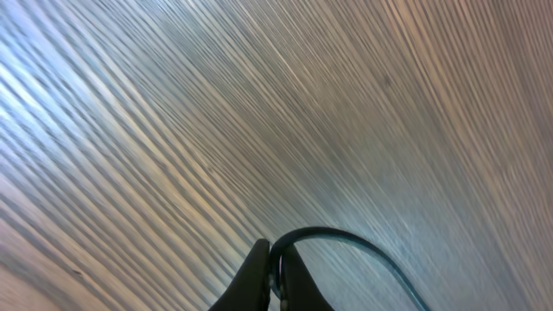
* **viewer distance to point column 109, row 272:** 163 mm
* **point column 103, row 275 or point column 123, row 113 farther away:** point column 103, row 275
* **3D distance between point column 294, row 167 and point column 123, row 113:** 92 mm
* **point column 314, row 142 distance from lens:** 156 mm
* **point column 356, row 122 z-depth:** 155 mm
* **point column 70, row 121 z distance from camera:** 135 mm
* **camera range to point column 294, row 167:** 158 mm
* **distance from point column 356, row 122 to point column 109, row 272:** 167 mm
